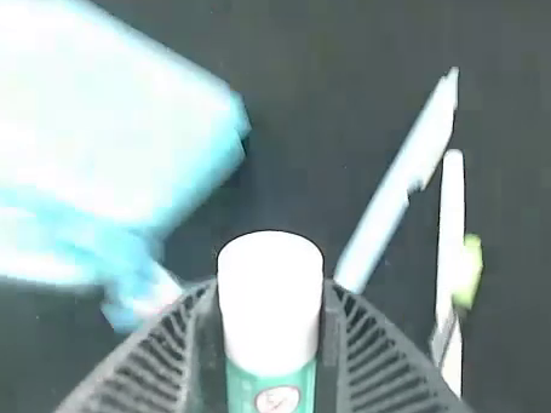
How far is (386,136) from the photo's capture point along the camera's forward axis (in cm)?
32.2

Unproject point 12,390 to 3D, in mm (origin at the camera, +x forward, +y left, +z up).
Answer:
(270, 127, -89)

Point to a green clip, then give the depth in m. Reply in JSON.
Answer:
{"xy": [469, 271], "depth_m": 0.302}

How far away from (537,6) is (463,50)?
0.06 metres

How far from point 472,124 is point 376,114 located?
0.06 meters

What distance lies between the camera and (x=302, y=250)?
0.12 meters

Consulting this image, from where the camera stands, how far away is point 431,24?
1.130 feet

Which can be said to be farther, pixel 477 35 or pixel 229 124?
pixel 477 35

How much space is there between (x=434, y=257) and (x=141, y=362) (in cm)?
23.2

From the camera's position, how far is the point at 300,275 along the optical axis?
0.11 m

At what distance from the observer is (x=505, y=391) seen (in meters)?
0.29

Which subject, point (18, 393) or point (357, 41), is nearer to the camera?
point (18, 393)

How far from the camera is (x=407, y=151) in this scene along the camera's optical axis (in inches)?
12.57

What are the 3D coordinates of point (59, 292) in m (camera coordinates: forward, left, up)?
(0.285, 0.109, -0.044)

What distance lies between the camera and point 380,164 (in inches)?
12.47

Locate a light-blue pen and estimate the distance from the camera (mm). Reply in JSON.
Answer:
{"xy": [397, 184], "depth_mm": 313}

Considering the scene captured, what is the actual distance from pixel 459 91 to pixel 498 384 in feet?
0.56

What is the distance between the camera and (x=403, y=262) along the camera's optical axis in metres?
0.30
